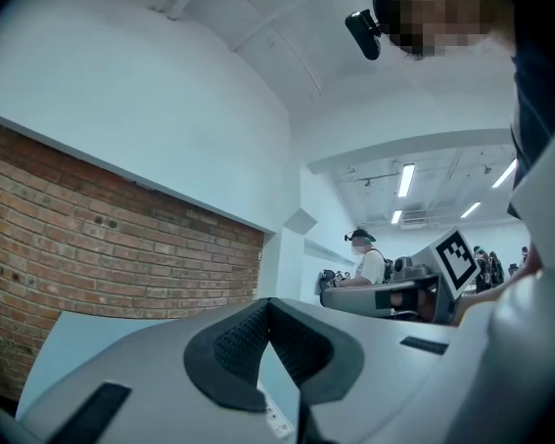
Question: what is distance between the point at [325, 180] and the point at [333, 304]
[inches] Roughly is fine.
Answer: 108 in

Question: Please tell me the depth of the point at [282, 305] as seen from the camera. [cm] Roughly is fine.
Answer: 9 cm

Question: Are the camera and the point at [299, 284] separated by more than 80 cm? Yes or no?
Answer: Yes

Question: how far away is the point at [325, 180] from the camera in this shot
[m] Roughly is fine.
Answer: 2.62 m

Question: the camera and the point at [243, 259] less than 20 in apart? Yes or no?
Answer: No

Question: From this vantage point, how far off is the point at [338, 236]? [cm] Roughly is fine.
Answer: 290 cm

